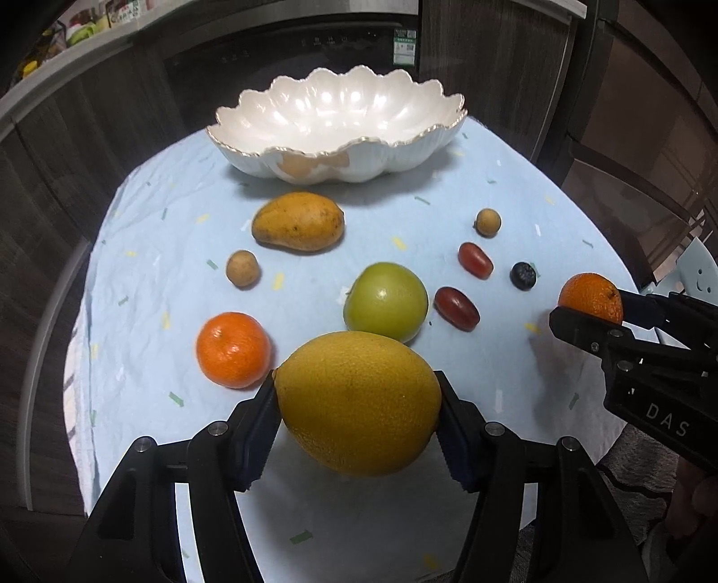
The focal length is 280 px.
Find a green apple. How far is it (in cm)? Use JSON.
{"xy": [386, 302], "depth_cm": 13.8}
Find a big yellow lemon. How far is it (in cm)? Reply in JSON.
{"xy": [357, 402], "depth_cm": 7.8}
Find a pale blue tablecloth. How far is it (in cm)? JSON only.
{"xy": [147, 269], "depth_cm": 20.7}
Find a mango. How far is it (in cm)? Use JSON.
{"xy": [299, 221], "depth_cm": 18.5}
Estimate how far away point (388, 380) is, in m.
0.082
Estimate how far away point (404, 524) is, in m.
0.114
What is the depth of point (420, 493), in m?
0.122
